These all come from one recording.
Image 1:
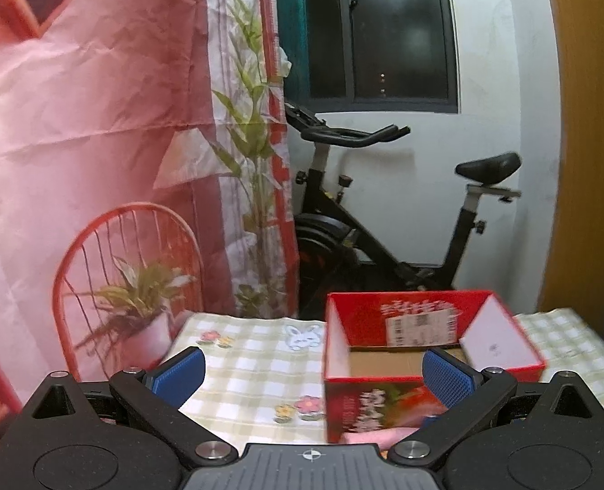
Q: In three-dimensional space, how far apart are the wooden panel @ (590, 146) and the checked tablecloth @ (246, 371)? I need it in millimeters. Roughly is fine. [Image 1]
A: 976
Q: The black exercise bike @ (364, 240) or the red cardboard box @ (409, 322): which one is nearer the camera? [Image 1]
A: red cardboard box
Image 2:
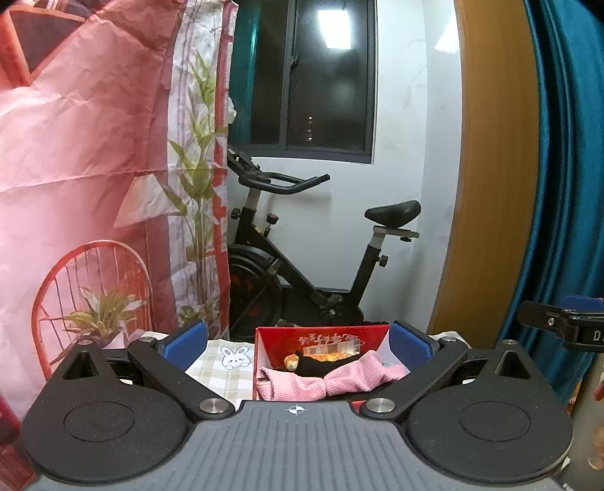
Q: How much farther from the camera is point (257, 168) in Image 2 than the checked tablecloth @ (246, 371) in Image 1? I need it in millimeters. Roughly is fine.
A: 702
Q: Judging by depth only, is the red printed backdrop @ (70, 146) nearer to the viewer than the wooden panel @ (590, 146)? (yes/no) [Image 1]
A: yes
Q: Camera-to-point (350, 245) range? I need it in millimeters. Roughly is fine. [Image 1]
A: 1289
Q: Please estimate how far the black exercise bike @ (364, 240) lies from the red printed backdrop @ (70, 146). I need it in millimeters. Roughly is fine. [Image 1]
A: 1063
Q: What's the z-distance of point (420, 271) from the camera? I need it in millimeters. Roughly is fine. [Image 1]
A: 1105
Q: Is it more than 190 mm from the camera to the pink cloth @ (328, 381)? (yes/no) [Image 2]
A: yes
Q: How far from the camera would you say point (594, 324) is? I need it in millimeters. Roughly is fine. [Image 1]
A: 705
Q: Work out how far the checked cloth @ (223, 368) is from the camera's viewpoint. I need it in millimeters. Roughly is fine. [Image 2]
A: 629
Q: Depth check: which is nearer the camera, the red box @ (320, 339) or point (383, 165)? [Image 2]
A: red box @ (320, 339)
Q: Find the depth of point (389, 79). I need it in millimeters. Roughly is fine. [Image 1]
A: 1421
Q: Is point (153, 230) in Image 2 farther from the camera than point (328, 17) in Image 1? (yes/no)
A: no
